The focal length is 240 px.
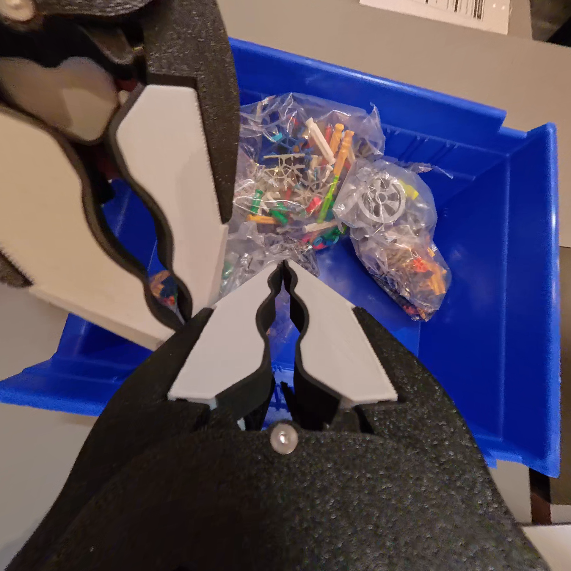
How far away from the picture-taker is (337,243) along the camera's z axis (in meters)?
0.237

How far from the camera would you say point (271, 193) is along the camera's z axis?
176 millimetres

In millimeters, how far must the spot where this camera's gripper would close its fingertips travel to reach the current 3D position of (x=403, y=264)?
96

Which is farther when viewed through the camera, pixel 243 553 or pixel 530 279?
pixel 530 279

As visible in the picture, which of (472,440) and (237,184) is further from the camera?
(237,184)

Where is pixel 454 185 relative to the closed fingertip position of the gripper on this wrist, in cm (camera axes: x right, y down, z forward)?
(14.9, -7.4, 5.9)

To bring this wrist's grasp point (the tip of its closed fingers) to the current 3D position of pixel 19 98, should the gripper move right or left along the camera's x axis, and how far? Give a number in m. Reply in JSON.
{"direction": "left", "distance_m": 0.073}

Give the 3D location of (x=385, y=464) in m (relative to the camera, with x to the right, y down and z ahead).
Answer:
(0.020, 0.036, 0.048)

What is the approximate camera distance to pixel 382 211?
0.176 metres

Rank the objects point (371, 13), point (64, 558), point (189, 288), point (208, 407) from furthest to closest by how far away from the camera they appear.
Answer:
1. point (371, 13)
2. point (189, 288)
3. point (208, 407)
4. point (64, 558)

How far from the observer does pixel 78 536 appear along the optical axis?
0.039m

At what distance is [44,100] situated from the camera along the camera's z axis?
0.224 feet

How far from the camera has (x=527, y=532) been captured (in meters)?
0.214

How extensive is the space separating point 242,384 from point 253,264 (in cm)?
10.0

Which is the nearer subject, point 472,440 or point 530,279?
point 472,440

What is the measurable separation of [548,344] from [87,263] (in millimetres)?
223

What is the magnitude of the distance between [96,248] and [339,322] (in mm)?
80

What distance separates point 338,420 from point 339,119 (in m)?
0.183

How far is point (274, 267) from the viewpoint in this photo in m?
0.123

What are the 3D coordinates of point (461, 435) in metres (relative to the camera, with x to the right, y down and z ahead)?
(0.041, 0.035, 0.056)

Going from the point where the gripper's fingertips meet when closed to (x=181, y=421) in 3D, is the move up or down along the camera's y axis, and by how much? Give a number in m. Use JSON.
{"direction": "down", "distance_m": 0.048}

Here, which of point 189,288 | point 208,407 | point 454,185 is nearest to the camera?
point 208,407

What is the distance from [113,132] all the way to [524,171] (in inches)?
9.28

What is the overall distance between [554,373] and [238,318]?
0.583 feet

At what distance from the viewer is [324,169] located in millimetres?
175

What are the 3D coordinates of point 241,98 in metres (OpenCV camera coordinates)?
(-0.031, -0.133, 0.170)

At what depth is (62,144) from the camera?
0.059 m
